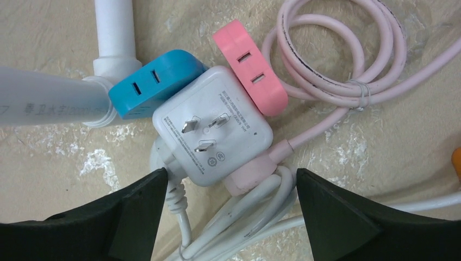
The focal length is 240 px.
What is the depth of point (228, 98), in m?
0.13
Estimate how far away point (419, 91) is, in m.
0.18
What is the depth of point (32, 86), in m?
0.10
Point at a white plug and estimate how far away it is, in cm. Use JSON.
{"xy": [212, 126], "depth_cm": 13.2}
